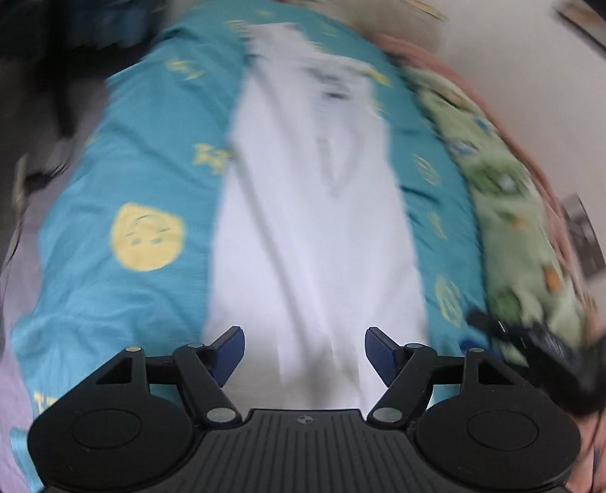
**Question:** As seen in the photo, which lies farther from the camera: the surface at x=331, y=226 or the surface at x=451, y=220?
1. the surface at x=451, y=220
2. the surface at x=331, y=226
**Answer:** 1.

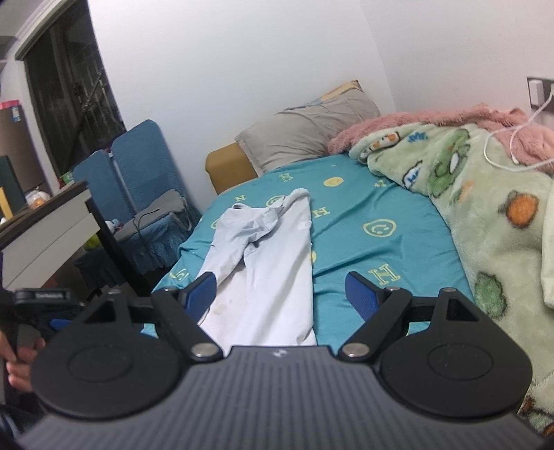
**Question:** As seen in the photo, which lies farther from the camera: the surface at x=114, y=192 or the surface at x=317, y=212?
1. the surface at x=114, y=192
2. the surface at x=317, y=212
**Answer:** 1.

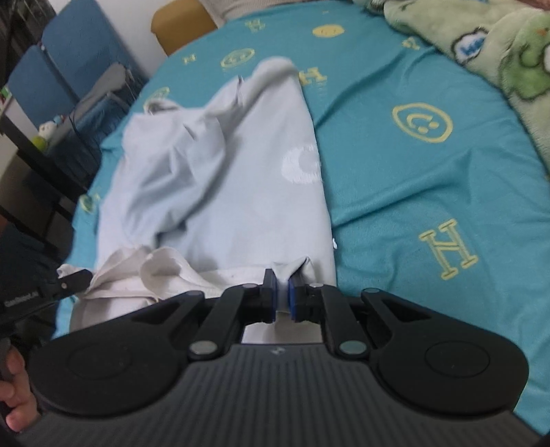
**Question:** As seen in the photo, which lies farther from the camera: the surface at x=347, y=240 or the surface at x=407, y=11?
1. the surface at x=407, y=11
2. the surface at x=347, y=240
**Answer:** 1.

